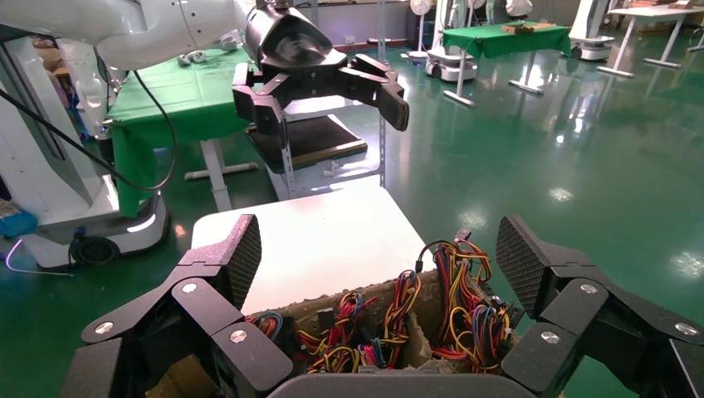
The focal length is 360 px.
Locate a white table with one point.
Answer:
(315, 240)

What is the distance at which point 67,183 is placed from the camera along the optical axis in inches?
64.19

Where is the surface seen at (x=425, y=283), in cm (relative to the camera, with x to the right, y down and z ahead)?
(9.2, 10.5, 46.7)

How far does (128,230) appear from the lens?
179.9cm

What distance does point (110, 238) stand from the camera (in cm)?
178.6

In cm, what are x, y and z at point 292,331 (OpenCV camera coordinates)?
(-7.0, 14.5, 40.9)

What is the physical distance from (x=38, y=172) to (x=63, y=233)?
32.9cm

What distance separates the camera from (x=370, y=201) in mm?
1088

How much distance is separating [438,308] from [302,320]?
0.18 m

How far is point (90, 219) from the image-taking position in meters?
1.72

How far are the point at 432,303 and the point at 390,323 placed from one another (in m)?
0.07

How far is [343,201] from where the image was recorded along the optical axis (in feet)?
3.58

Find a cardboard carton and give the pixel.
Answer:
(374, 311)

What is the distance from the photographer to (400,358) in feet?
1.43

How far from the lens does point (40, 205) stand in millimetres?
1641
